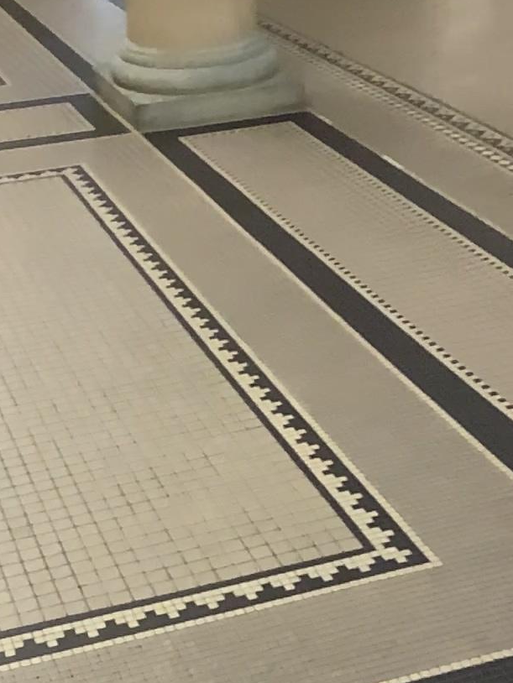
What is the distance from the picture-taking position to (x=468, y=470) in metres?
2.95

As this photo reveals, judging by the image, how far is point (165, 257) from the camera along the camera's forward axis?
4190 millimetres

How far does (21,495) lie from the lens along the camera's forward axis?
9.52 feet

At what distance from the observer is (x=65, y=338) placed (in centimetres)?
365

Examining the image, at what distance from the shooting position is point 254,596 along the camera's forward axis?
8.31 ft

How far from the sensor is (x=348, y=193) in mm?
4674

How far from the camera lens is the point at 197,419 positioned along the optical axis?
3.20m

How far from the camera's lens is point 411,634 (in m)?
2.40

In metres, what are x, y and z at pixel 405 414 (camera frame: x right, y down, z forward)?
(0.35, 0.17, 3.20)

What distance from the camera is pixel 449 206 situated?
14.8ft
